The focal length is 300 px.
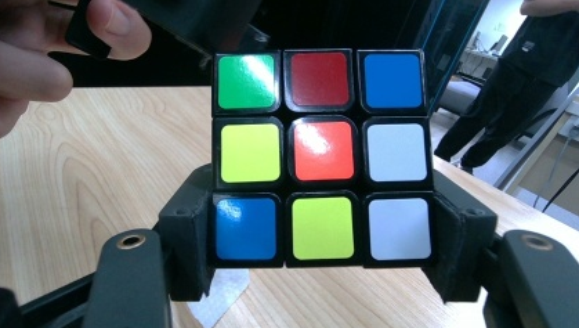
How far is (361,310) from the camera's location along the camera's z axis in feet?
0.663

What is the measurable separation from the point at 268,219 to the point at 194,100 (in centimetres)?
41.4

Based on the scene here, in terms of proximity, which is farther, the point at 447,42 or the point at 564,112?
the point at 447,42

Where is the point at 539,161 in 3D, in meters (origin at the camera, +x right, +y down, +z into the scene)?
(1.058, -0.012, 1.265)

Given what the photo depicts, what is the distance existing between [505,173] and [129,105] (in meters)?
1.652

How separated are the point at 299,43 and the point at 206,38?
1.478m

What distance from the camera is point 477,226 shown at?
66 millimetres

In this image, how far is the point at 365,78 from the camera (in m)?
0.075

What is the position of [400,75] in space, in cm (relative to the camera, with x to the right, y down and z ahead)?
(2.7, -2.2, 7.5)

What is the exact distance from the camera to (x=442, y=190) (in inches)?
3.09

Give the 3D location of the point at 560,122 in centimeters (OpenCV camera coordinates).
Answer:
(107.7, -16.5, 119.2)

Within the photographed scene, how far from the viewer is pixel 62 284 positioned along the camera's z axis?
0.170m

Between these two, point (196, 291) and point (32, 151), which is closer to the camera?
point (196, 291)

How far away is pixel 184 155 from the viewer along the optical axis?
1.032ft

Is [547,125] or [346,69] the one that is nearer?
[346,69]

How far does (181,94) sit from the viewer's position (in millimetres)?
455

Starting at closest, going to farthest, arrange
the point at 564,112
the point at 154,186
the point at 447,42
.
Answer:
the point at 154,186, the point at 564,112, the point at 447,42

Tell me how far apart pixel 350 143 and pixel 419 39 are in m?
1.436

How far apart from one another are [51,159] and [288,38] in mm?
1304

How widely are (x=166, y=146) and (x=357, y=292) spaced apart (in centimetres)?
23.8

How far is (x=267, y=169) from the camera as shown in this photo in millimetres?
74

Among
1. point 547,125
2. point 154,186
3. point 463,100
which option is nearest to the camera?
point 154,186

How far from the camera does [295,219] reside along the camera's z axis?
0.073 metres
